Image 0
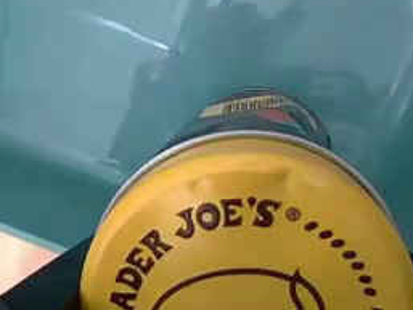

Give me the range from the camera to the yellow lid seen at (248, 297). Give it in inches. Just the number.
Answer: 2.7
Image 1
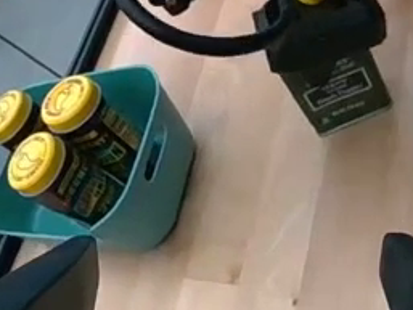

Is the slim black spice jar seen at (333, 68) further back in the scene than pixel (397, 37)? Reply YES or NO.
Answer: NO
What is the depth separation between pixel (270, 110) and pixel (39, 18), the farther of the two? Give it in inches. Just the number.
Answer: 88.5
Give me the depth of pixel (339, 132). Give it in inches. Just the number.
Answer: 15.4
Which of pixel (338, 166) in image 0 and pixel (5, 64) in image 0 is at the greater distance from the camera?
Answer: pixel (5, 64) in image 0
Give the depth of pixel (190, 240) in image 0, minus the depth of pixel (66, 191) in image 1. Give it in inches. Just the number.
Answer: -12.7
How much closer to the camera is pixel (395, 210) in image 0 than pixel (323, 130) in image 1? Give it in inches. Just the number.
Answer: 8.2
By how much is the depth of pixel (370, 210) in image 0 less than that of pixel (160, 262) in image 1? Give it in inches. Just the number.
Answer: 13.7
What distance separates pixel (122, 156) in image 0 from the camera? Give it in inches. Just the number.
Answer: 8.1
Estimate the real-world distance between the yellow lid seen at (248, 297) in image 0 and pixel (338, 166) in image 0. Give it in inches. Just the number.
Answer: 0.8
